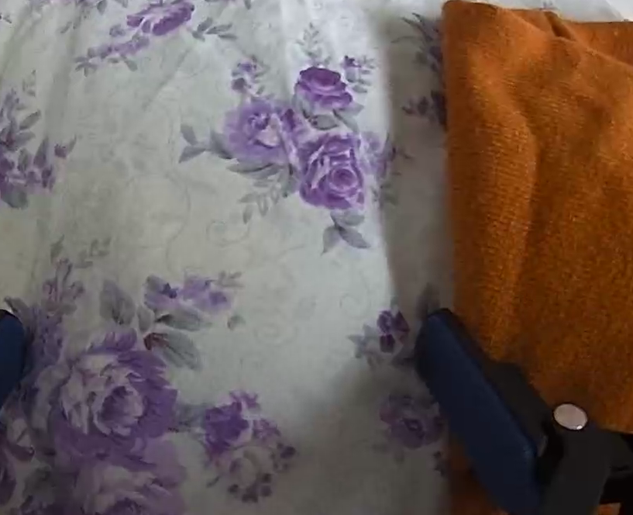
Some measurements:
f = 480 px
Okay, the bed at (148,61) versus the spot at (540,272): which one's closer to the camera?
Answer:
the spot at (540,272)
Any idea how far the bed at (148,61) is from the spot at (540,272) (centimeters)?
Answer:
approximately 11.8 centimeters
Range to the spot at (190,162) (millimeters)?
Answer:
approximately 111 millimeters
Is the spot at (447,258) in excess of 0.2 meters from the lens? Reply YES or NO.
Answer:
NO
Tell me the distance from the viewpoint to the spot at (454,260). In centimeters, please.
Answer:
approximately 11.2 centimeters
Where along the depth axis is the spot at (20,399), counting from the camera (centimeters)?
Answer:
approximately 8.6 centimeters
